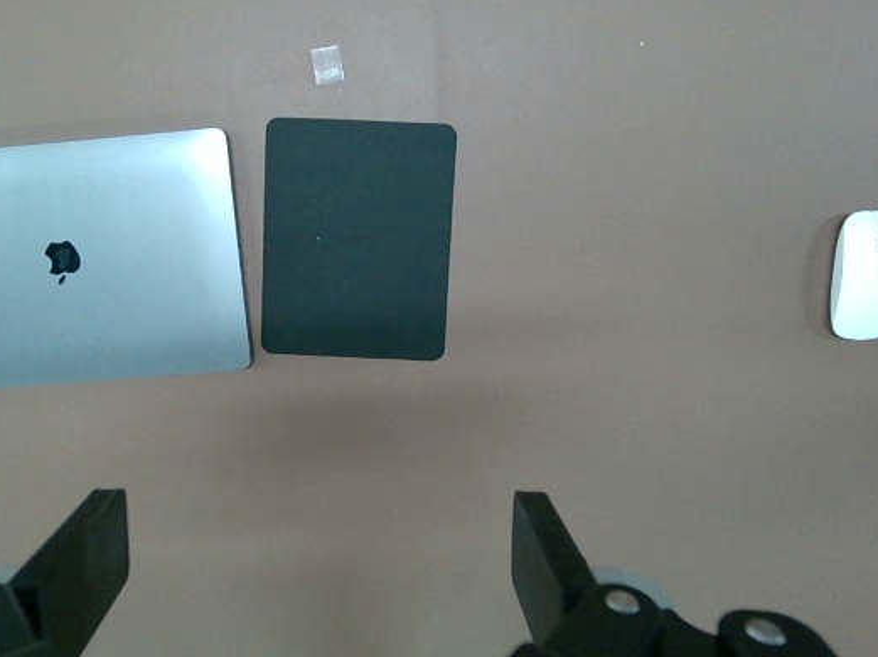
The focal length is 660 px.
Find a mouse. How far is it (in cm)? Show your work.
Location: (865, 261)
Opposite edges: (863, 211), (863, 339)
Size in the image = 339 - 211 = 128 px
Actual size ≈ 11.1 cm
Depth = focal length * actual size / size in the image = 660 * 11.1 / 128 = 57.2 cm
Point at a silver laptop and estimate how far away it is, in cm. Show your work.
Location: (78, 260)
Opposite edges: (55, 144), (76, 379)
Size in the image = sqrt((76 - 55)^2 + (379 - 144)^2) = 236 px
Actual size ≈ 20.8 cm
Depth = focal length * actual size / size in the image = 660 * 20.8 / 236 = 58.2 cm
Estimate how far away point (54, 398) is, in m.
0.594
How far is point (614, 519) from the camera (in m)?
0.599
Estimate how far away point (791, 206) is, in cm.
56.0
